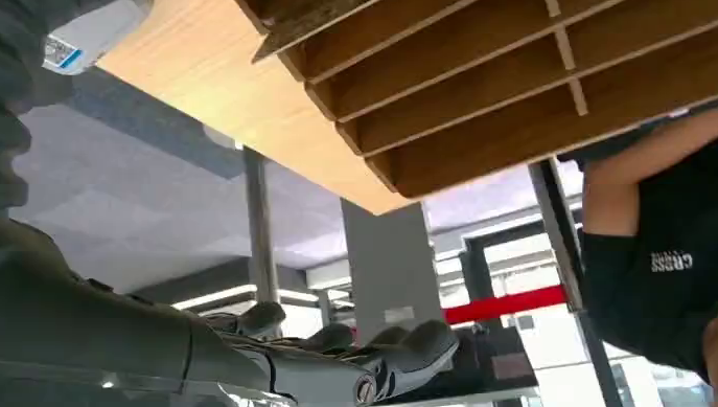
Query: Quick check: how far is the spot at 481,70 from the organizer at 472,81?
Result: Approximately 6 mm.
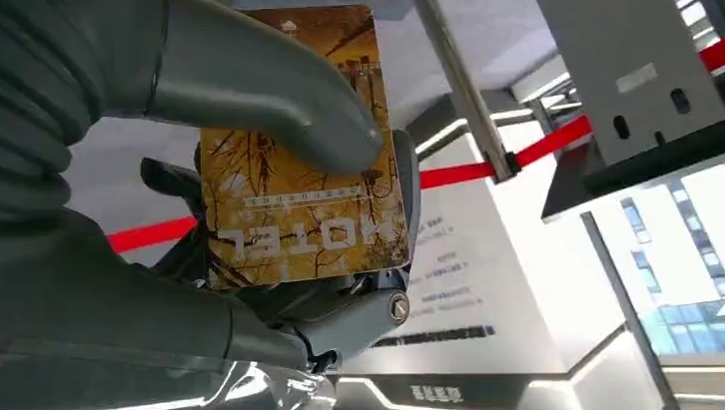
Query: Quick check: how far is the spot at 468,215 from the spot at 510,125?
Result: Approximately 866 mm.
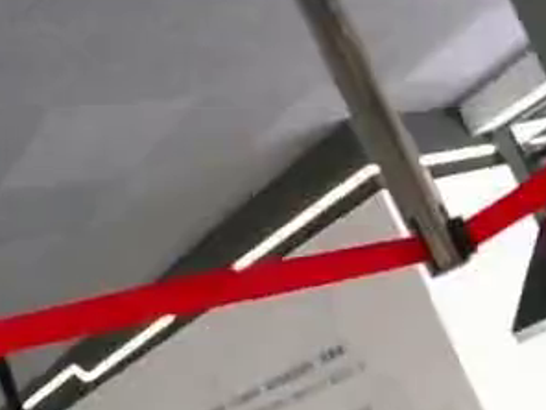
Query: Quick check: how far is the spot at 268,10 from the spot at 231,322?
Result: Approximately 2096 mm.
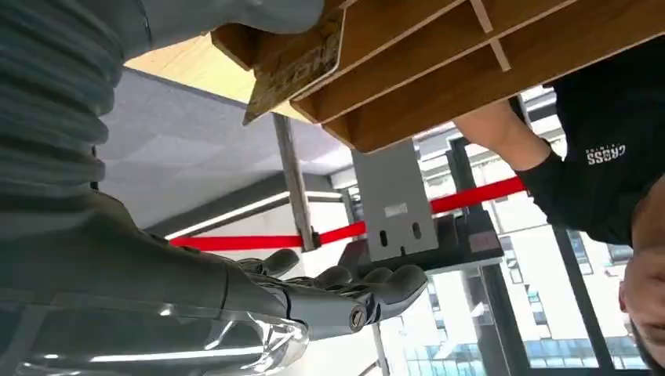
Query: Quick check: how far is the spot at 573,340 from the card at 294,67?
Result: Approximately 3837 mm.
